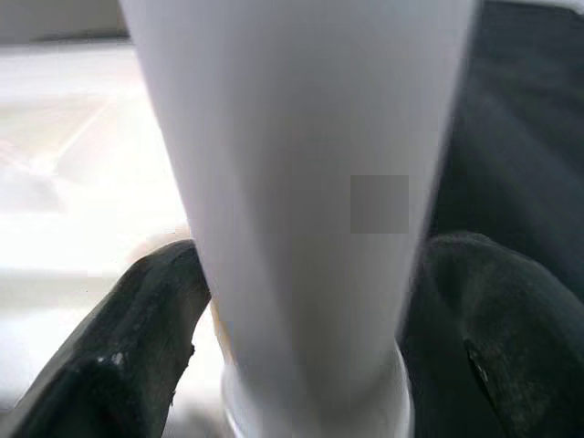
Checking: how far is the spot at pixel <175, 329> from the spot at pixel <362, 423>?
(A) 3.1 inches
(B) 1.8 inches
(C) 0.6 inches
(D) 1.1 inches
B
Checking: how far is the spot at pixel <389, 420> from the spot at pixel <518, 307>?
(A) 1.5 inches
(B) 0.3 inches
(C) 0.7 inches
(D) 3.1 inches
A
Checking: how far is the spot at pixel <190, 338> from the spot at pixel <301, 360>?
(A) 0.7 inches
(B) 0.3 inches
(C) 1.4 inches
C
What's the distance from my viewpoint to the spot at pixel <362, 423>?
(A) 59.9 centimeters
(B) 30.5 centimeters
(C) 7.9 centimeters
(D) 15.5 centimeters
C
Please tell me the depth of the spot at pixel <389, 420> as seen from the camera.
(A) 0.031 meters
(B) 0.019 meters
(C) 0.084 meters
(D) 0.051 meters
C
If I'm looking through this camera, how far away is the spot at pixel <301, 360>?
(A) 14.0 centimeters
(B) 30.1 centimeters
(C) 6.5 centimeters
C
